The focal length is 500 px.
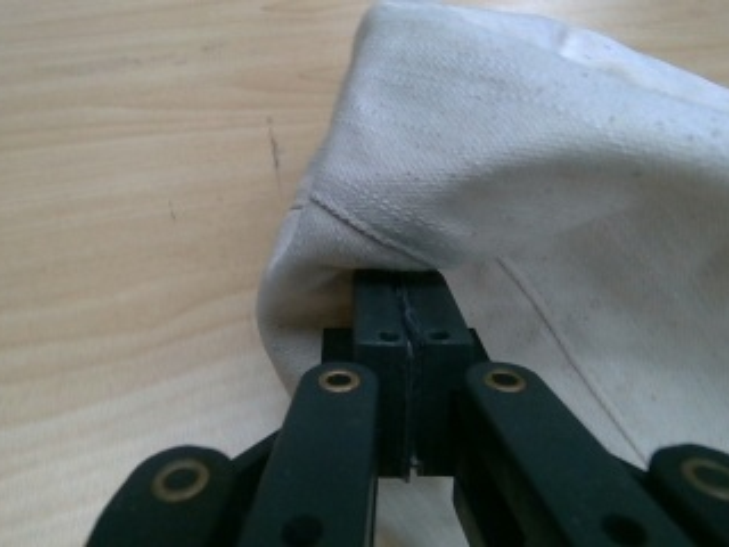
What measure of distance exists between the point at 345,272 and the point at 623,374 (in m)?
0.109

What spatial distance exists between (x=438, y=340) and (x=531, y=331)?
0.098 m

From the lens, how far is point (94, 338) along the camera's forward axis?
159 mm

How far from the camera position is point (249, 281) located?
0.174m

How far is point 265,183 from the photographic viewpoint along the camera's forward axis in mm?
196

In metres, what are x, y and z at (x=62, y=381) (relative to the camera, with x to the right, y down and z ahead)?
(-0.096, 0.034, 0.151)

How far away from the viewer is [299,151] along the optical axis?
20.5 centimetres

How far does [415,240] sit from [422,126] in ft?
0.074

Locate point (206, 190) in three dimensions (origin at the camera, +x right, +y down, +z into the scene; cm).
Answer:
(-6.3, -3.3, 19.2)

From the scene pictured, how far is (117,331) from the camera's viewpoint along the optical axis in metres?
0.161

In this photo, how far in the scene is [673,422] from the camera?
15.4 cm

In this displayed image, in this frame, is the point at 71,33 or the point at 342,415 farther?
the point at 71,33

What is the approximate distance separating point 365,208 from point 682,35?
0.841ft

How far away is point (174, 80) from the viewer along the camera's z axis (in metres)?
0.221

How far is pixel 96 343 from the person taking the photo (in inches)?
6.23

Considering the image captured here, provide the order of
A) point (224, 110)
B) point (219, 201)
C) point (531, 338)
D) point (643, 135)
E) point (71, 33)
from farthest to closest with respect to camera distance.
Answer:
point (71, 33) → point (224, 110) → point (219, 201) → point (531, 338) → point (643, 135)

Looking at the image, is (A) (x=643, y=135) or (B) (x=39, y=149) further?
(B) (x=39, y=149)

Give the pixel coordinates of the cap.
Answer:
[588,206]
